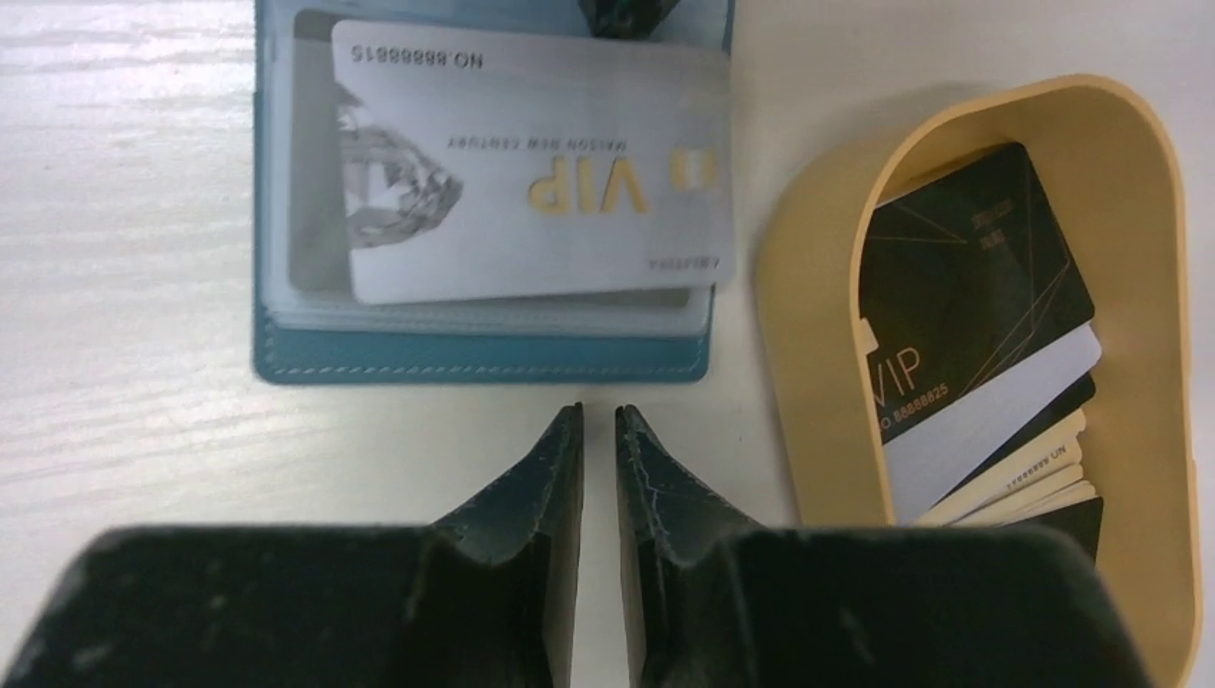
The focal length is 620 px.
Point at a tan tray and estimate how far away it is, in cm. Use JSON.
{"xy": [1086, 125], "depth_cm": 15.0}
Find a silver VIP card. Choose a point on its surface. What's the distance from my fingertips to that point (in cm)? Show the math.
Where the fingertips would meet: pixel (597, 416), depth ≈ 15.0 cm
Silver VIP card: pixel (538, 144), depth ≈ 13.1 cm
Ahead = object depth − fingertip depth = 13.1 − 15.0 = -1.9 cm
Right of the fingertips ≈ -1.2 cm
Down from the fingertips ≈ -6.0 cm
Total distance = √(ahead² + right² + down²) = √((-1.9)² + (-1.2)² + (-6.0)²) = 6.4 cm
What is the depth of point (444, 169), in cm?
12.6
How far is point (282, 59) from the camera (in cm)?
11.7
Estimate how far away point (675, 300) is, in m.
0.148
